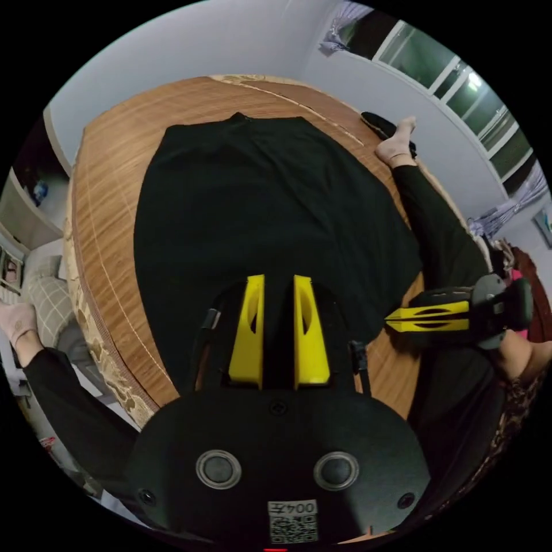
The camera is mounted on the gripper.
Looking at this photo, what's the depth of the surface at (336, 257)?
34.2 cm

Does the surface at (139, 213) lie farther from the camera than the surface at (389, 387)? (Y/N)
N

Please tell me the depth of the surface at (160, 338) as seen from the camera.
21.5 cm

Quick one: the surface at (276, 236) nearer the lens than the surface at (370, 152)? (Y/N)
Y

